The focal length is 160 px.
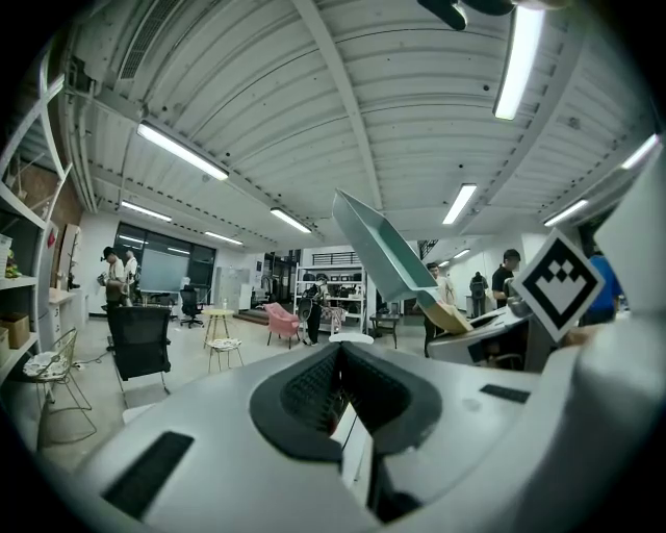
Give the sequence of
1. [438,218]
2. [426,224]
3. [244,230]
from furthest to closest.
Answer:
[244,230] → [426,224] → [438,218]

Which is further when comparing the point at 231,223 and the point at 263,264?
the point at 263,264

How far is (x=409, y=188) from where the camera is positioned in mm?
2364

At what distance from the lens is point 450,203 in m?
2.57

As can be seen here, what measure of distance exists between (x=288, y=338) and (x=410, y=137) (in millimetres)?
4254

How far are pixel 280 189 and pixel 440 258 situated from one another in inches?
225.65

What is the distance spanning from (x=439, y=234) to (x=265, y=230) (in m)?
4.88

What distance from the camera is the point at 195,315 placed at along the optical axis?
151.55 inches

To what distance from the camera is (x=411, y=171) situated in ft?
6.42

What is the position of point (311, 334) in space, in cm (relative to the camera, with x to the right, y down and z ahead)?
(-51.0, 145.1, 312.8)

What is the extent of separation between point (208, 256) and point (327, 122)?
5.91m

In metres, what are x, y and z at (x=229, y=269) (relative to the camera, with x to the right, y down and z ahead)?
(-3.757, 0.122, 4.944)

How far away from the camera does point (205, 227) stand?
12.688 ft

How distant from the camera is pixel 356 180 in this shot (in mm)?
2293

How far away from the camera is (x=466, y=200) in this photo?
1.80 meters

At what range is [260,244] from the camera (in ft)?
15.29

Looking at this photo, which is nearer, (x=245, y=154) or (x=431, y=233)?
(x=245, y=154)
